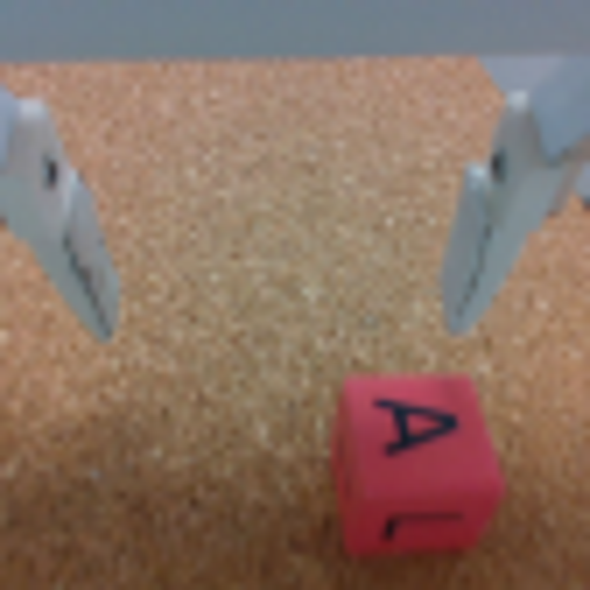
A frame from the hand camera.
The pink block located at 417,467 is at a depth of 18 cm.
Point 453,551 is at a depth of 21 cm.
Point 87,389 is at a depth of 23 cm.
Point 460,558 is at a depth of 20 cm.
